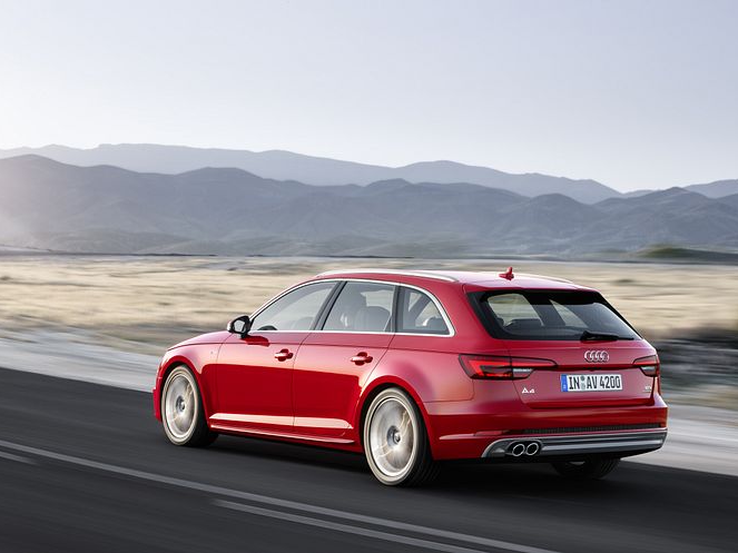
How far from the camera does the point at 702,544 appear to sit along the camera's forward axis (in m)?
7.02

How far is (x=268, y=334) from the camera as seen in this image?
965 cm

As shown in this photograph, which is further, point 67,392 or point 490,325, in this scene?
point 67,392

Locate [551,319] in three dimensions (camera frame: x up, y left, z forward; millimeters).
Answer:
(-298, -1251, 8504)

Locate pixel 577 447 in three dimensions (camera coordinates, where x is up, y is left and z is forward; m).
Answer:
(-1.11, -1.35, 8.03)

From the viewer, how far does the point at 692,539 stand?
7166 millimetres

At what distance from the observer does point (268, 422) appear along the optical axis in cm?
952

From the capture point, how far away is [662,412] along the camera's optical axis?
8.55 metres

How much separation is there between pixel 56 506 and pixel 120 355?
12662mm

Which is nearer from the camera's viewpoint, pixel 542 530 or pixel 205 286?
pixel 542 530

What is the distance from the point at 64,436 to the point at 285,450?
197cm

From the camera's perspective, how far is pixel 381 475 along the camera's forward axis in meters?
8.49

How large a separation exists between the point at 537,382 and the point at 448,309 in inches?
31.5

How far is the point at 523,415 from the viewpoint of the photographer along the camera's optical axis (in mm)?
7889

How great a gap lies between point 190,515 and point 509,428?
2.07 meters

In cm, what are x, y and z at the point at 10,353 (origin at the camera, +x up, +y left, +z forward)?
(-125, 583, 2012)

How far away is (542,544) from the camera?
681cm

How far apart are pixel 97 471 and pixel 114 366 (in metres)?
9.43

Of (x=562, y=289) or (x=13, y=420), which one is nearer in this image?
(x=562, y=289)

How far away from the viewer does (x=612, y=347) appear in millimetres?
8305

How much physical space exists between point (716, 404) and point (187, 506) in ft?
31.3

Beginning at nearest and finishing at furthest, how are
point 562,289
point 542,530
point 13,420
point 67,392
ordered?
point 542,530, point 562,289, point 13,420, point 67,392

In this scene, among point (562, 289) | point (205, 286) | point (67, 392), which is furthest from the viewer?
point (205, 286)
